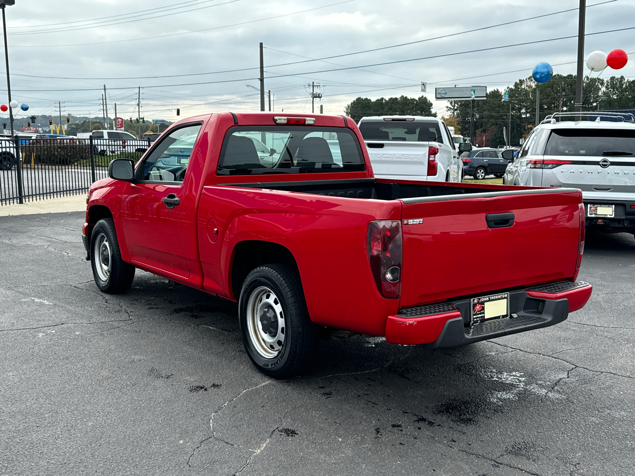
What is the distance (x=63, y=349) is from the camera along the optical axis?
476 centimetres

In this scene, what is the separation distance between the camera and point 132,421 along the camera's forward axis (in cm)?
352

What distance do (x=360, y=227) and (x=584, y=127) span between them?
6830mm

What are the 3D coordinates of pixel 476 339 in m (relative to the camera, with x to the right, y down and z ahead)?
(0.94, 0.60, 3.56)

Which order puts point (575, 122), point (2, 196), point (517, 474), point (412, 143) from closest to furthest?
point (517, 474), point (575, 122), point (412, 143), point (2, 196)

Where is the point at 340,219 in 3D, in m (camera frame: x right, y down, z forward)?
(0.13, -0.10, 3.46)

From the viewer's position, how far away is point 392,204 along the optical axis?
10.6 feet

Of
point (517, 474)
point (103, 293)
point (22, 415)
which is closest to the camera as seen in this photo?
point (517, 474)

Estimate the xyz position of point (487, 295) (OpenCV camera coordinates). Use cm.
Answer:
(106, 36, 372)

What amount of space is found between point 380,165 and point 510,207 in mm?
7866

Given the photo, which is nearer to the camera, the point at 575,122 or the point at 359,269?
the point at 359,269

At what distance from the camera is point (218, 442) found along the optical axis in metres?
3.28

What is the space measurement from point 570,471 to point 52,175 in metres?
19.1

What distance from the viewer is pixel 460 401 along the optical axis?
3.88 m

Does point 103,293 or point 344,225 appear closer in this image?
point 344,225

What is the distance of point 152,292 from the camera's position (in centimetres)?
666

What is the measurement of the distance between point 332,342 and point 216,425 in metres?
1.78

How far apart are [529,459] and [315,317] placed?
1.44 m

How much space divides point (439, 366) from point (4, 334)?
3653mm

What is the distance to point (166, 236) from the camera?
17.0 ft

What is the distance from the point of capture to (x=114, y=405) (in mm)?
3725

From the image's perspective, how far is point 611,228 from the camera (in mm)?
8961

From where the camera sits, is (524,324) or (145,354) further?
(145,354)
